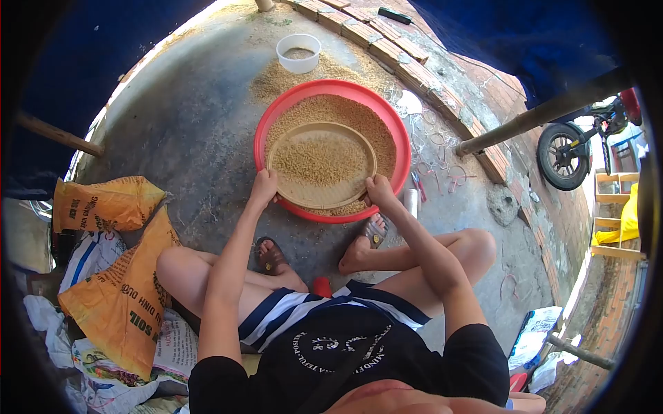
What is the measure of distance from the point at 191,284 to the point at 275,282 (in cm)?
25.0

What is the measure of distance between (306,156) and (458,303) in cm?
46.8

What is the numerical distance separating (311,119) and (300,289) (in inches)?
21.28

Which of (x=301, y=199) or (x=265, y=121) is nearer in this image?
(x=301, y=199)

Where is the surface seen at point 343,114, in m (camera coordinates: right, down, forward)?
(0.048, -0.320, 0.691)

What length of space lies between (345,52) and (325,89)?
1.171 feet

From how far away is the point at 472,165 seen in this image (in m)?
0.763

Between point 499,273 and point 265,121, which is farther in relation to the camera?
point 499,273

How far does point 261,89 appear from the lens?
0.724 metres

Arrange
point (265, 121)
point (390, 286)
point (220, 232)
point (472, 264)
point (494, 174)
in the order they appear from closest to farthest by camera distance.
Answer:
point (472, 264) < point (390, 286) < point (265, 121) < point (220, 232) < point (494, 174)

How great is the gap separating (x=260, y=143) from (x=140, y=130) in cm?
76.3

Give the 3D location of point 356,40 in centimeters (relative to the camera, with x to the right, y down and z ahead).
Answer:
(12.6, -77.9, 76.6)

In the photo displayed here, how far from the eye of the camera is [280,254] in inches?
25.16

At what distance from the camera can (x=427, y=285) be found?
1.287ft

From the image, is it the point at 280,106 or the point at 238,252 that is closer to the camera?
the point at 238,252

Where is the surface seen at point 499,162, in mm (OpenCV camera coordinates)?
(741, -189, 695)

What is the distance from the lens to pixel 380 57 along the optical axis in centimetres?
76.3

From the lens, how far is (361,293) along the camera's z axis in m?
0.484

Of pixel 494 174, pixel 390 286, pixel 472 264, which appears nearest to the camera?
pixel 472 264

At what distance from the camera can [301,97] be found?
641 millimetres

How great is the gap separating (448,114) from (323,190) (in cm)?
67.6

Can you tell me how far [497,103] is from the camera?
81.5 centimetres

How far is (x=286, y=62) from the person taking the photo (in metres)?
0.715
